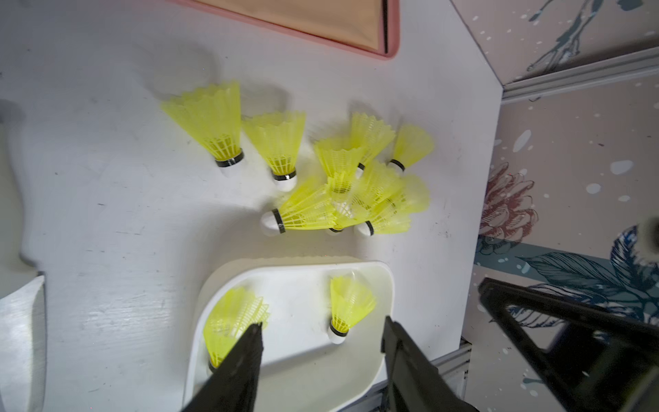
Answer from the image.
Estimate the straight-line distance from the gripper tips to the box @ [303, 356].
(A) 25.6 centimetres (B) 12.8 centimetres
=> A
